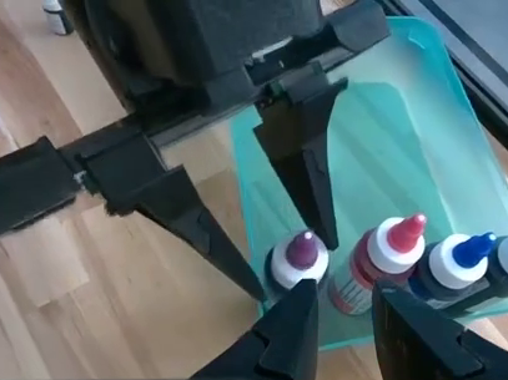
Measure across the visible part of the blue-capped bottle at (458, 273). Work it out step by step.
Actual size: about 3.3 cm
Endpoints: (443, 241), (468, 295)
Size in the image = sqrt((468 - 443)^2 + (295 - 241)^2) = 60 px
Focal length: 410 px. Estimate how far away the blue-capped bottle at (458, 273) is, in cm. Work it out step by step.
Distance = focal length * actual size / size in the image = 410 * 3.3 / 60 = 22.6 cm
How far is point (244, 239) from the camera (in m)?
0.302
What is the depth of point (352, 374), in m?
0.274
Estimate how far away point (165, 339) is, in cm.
26.2
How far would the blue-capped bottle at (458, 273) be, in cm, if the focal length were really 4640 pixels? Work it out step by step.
Distance = focal length * actual size / size in the image = 4640 * 3.3 / 60 = 255.2 cm
